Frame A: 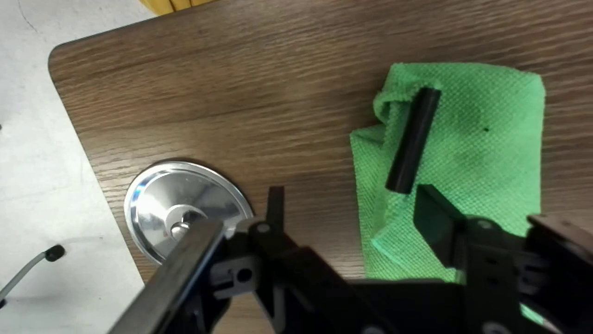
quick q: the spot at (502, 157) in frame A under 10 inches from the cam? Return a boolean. true
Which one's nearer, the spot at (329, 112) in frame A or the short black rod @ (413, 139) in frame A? short black rod @ (413, 139) in frame A
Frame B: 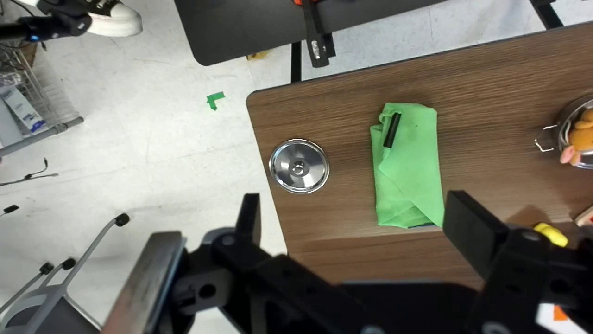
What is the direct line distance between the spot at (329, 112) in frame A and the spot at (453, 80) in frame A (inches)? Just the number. 2.7
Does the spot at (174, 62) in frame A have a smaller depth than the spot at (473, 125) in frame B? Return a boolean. true
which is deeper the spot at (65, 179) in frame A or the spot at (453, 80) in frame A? spot at (65, 179) in frame A
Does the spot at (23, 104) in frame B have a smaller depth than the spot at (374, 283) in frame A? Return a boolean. false
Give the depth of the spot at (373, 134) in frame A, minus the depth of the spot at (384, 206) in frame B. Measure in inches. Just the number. -14.5
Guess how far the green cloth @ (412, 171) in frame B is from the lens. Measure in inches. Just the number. 20.5
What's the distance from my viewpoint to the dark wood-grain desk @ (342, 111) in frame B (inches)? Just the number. 20.5
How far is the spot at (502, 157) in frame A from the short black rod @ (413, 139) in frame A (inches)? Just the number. 1.7
